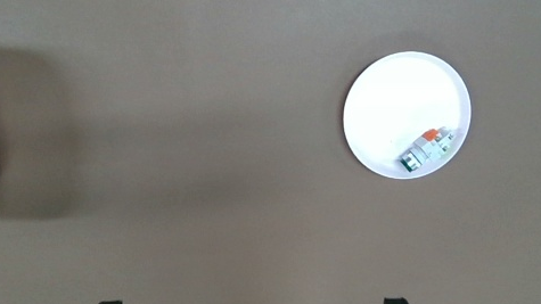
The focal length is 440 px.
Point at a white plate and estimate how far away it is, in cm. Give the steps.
Location: (410, 93)
Edges: (407, 51), (407, 178)
Apparent size = 178 − 51 = 127 px
Real size ≈ 18.3 cm
Depth = focal length × real size / apparent size = 440 × 18.3 / 127 = 63.4 cm
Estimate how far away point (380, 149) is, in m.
0.652
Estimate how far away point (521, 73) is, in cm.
63.8
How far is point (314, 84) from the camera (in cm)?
63.4
